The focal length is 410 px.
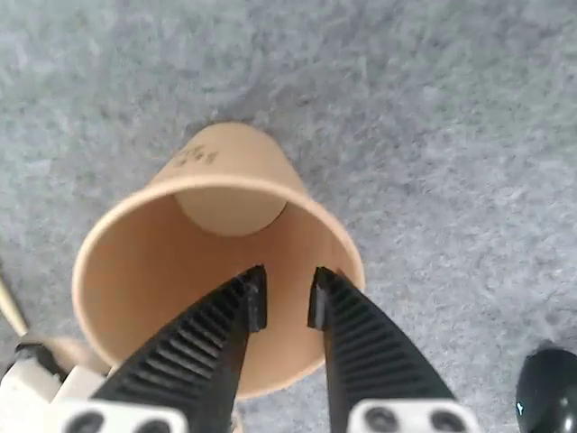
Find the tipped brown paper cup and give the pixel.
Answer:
[171,266]

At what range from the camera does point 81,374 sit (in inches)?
8.82

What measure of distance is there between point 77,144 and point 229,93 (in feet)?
0.24

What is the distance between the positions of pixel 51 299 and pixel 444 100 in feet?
0.71

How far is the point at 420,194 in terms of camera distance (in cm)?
19.5

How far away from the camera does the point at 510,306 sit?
0.22 metres

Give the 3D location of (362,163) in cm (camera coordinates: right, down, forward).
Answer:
(3.0, -2.5, 18.8)

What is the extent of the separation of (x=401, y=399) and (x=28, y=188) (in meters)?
0.19

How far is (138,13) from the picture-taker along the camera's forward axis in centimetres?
16.3

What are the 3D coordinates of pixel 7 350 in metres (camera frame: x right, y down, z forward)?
(-0.161, 0.074, 0.225)

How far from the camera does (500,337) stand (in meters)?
0.23

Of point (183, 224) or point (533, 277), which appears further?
point (533, 277)

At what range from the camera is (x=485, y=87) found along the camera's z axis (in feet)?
0.58

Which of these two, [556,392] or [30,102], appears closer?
[30,102]

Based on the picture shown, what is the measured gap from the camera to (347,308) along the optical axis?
108 millimetres

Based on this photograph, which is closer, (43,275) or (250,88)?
(250,88)

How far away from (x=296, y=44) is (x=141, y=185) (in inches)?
3.69

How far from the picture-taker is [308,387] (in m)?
0.24
